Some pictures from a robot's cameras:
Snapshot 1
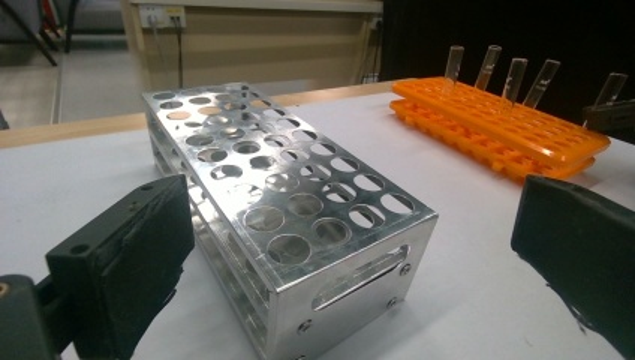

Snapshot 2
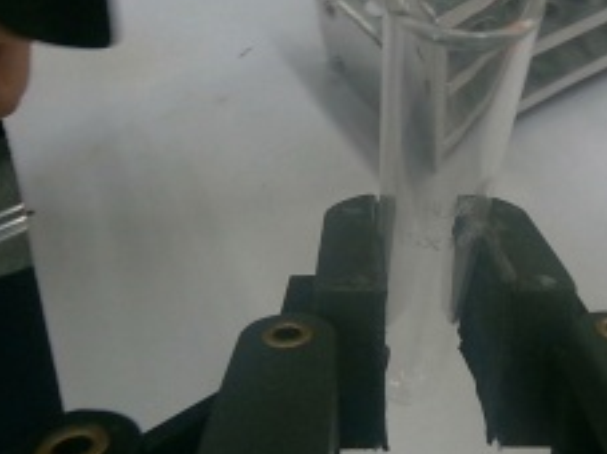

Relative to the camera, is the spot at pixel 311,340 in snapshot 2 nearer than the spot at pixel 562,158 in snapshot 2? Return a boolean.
True
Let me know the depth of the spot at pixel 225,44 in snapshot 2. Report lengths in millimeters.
~341 mm
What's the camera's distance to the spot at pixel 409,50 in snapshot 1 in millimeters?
~1491 mm
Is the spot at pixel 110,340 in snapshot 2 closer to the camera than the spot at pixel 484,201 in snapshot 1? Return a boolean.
True
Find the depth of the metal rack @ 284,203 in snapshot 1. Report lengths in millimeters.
~171 mm
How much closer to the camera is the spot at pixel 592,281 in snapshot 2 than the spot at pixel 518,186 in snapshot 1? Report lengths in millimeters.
159 mm
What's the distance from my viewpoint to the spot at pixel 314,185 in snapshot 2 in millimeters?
~257 mm
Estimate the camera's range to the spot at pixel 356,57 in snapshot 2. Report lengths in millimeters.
~268 mm
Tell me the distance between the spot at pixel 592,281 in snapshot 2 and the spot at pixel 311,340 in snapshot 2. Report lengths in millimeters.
~164 mm
